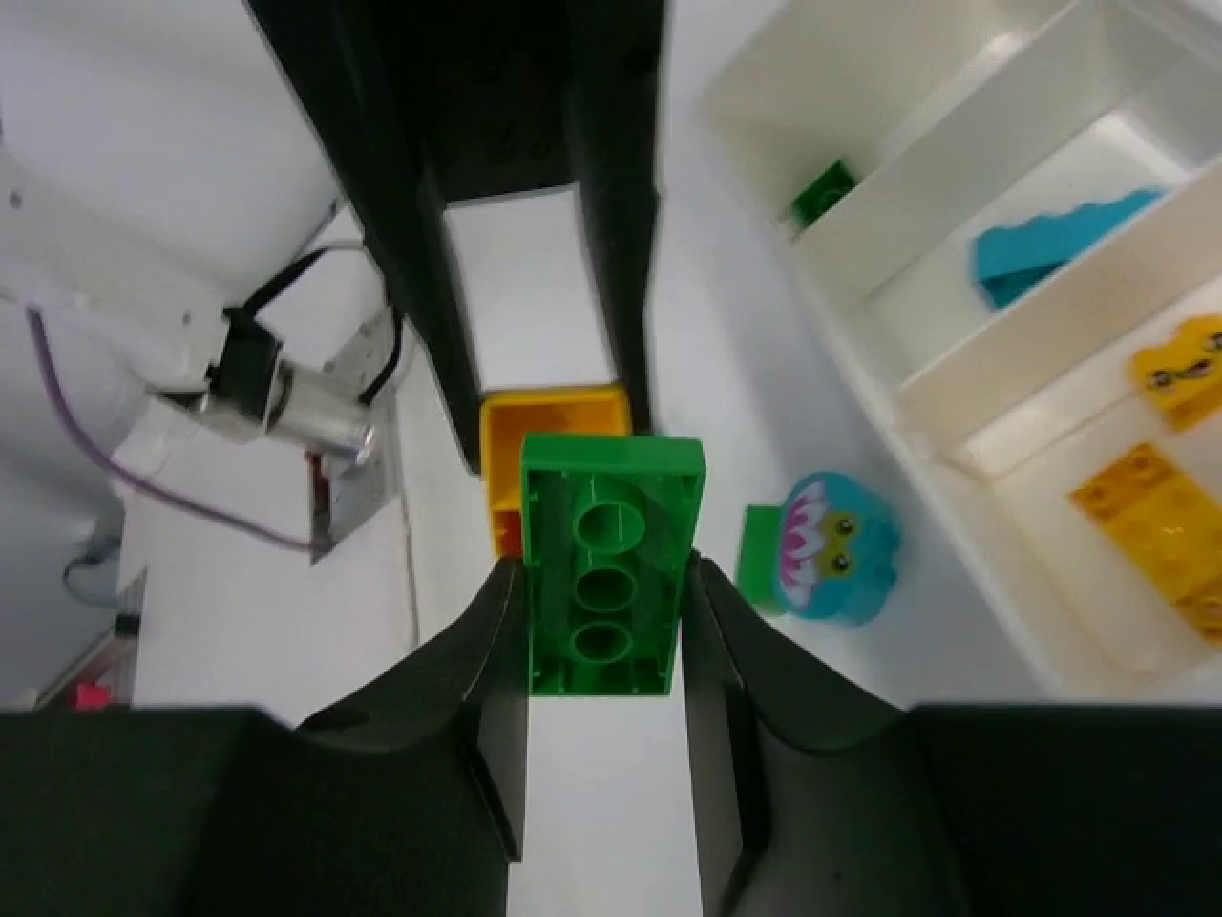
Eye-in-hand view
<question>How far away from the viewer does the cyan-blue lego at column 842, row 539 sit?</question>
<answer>30.7 centimeters</answer>
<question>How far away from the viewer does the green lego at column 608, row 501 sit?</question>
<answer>12.6 centimeters</answer>
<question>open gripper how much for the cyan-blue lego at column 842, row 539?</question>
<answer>4.8 centimeters</answer>
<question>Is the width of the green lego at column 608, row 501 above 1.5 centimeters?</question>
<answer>yes</answer>
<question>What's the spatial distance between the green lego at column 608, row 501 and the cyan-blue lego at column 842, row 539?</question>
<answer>20.4 centimeters</answer>
